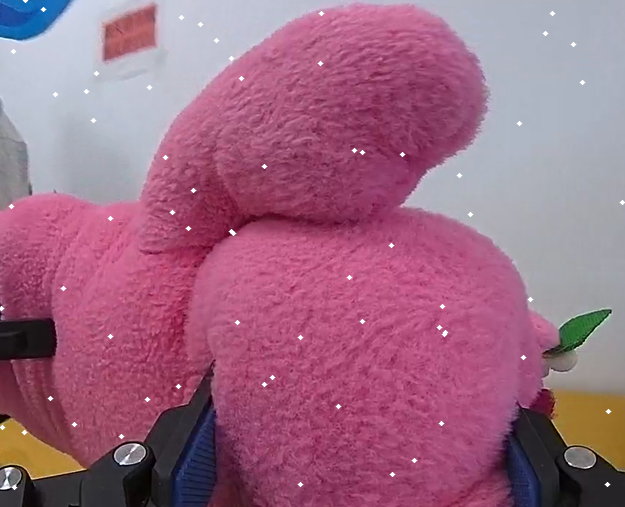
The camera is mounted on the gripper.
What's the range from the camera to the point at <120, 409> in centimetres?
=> 14.0 centimetres
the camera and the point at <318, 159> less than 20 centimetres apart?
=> yes
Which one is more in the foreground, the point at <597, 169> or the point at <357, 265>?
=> the point at <357, 265>
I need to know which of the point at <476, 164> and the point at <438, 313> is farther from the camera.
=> the point at <476, 164>
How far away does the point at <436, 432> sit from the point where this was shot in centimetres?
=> 9.0 centimetres
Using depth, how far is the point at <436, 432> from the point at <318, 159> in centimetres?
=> 7.4 centimetres
